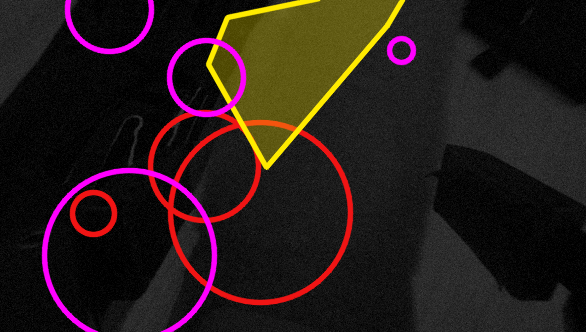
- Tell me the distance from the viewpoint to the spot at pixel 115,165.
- The camera is 122 millimetres from the spot at pixel 115,165.
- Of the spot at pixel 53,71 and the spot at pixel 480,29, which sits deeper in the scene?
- My answer is the spot at pixel 480,29.
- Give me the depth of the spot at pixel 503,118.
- Somewhere near 146 millimetres.
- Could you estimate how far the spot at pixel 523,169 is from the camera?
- About 138 millimetres from the camera.
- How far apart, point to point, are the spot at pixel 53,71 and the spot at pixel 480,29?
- I get 210 millimetres.
